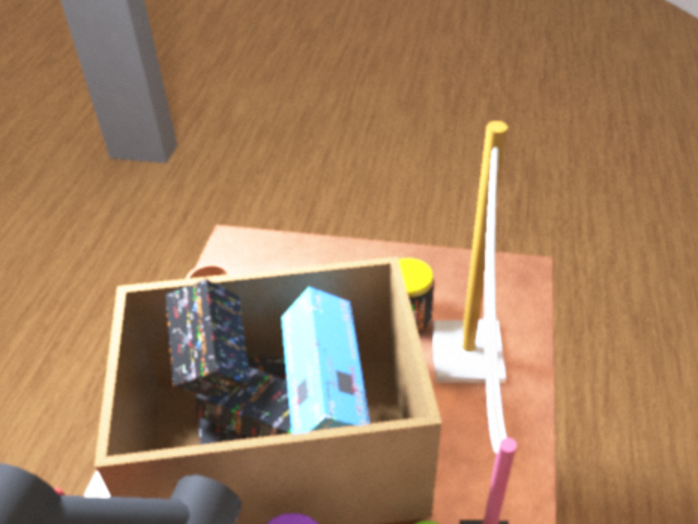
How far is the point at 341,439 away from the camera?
842mm

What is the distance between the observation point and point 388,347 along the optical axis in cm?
118.2

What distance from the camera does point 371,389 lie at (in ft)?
3.810

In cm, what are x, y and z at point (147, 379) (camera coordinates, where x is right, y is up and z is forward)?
(-30.4, -17.8, 110.3)

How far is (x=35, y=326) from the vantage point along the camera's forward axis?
2.614 m

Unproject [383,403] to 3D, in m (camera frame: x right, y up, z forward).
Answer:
(0.055, -0.223, 1.140)

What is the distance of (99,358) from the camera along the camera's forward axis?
2.491 meters

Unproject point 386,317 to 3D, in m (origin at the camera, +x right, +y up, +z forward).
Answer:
(0.059, -0.087, 1.135)

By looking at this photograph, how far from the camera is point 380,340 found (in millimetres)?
1168

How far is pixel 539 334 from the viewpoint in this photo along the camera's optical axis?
1.245m

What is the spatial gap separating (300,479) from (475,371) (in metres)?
0.395

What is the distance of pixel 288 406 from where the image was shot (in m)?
0.985

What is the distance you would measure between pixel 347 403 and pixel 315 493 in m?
0.126

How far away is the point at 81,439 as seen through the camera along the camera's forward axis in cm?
224.0

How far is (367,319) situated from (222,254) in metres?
0.413
